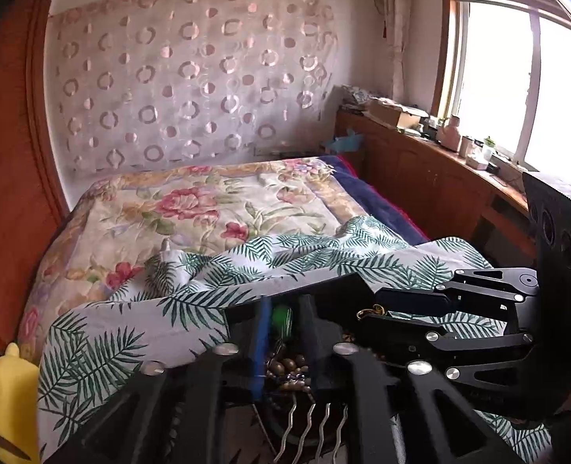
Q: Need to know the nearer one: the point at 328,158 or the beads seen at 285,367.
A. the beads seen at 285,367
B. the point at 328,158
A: A.
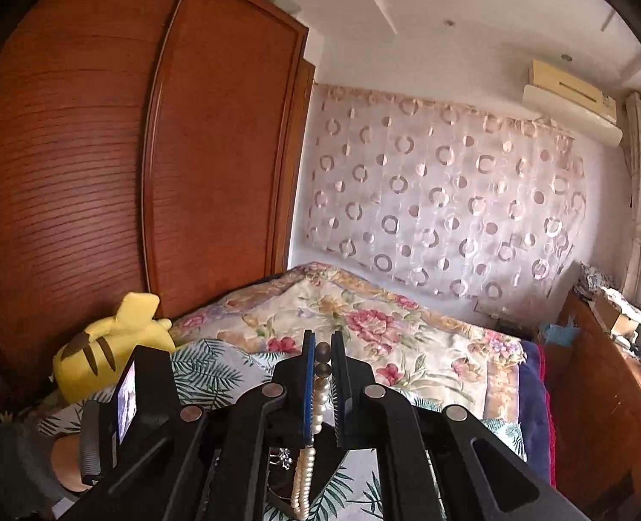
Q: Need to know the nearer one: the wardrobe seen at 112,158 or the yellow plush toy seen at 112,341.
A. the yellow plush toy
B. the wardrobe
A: A.
